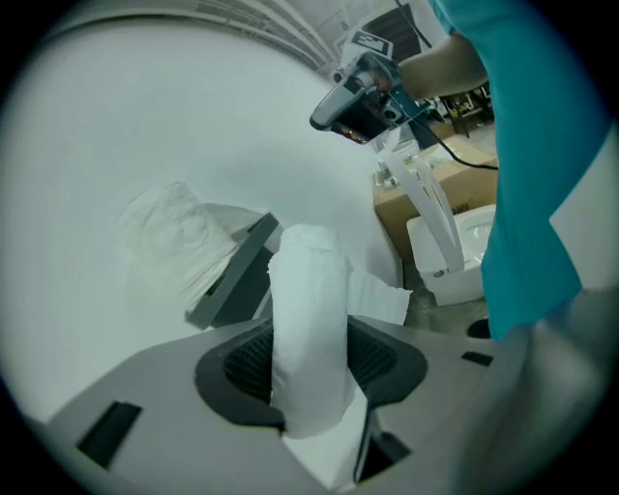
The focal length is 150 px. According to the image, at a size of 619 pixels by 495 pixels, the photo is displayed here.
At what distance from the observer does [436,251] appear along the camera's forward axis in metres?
0.576

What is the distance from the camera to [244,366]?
0.063 m

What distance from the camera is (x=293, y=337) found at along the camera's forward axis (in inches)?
3.51

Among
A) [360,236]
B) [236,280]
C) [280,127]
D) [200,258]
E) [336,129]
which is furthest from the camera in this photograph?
[360,236]

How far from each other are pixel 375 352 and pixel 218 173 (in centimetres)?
34.7

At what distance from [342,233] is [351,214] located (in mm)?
147

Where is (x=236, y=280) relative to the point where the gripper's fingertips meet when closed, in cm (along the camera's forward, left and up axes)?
(4.4, 9.3, 1.4)

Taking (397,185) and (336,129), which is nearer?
(336,129)

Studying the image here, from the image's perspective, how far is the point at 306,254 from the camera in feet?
0.336

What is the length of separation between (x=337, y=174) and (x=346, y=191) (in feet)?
0.297

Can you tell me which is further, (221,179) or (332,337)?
(221,179)

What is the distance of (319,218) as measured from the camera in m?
0.425

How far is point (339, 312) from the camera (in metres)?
0.098

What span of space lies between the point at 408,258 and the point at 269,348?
1.255m

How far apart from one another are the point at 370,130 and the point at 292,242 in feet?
0.753

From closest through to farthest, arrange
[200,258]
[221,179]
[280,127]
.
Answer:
1. [200,258]
2. [221,179]
3. [280,127]

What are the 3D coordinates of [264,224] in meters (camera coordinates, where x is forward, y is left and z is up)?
(0.194, 0.064, 0.029)

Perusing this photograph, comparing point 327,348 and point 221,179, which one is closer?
point 327,348

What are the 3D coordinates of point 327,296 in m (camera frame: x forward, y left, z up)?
(0.099, -0.011, -0.035)

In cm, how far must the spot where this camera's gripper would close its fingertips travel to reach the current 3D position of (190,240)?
13.9

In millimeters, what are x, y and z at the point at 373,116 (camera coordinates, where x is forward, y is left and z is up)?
(169, -95, 197)

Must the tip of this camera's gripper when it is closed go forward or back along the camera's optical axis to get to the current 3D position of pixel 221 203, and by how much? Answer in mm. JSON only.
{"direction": "forward", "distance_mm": 126}

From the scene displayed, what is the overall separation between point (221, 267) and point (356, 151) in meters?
1.298

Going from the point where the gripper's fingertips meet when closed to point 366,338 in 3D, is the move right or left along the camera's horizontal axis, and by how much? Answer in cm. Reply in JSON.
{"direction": "right", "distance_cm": 2.6}

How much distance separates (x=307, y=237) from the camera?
0.109 meters

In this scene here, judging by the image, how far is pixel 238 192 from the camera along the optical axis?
0.871ft

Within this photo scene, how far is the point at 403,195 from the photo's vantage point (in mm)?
727
